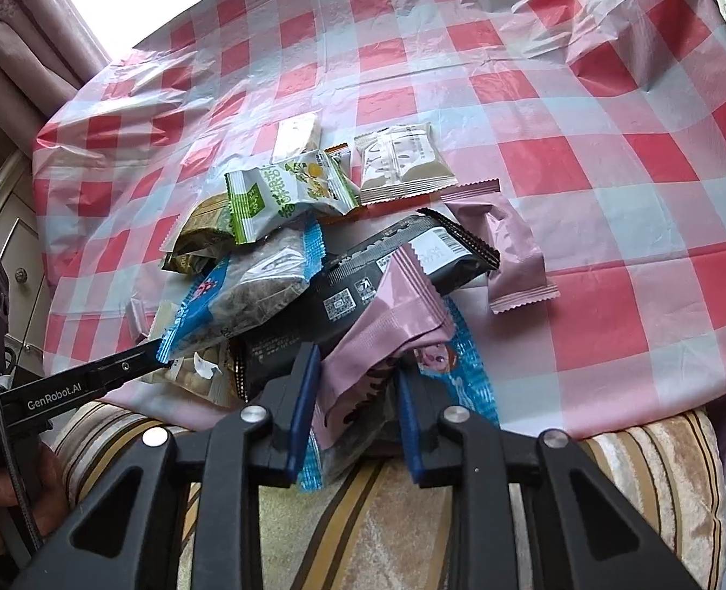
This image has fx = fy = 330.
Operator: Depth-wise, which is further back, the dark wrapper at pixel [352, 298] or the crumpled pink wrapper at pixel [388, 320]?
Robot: dark wrapper
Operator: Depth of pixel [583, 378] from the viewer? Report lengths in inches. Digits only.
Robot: 5.2
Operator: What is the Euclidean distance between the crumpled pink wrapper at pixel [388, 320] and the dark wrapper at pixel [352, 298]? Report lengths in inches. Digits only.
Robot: 1.6
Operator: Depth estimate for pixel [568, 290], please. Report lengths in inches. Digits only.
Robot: 6.0
